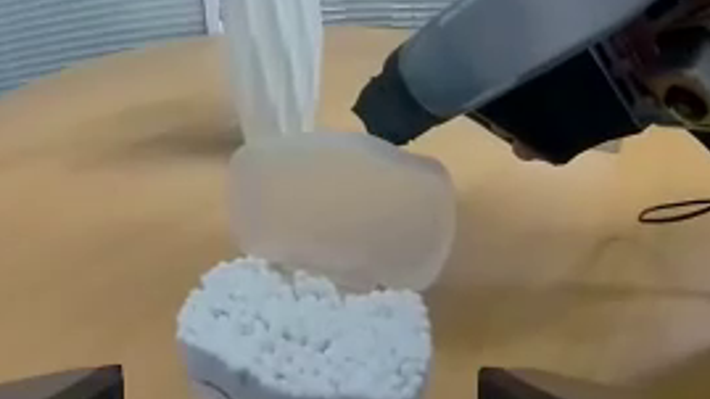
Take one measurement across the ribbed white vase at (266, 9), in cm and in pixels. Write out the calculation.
Real size: about 6.5 cm
Edges: (222, 11), (317, 7)
Size in the image = sqrt((317 - 222)^2 + (11 - 7)^2) = 95 px
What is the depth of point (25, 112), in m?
0.48
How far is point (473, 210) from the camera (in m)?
0.27
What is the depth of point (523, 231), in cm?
24.3
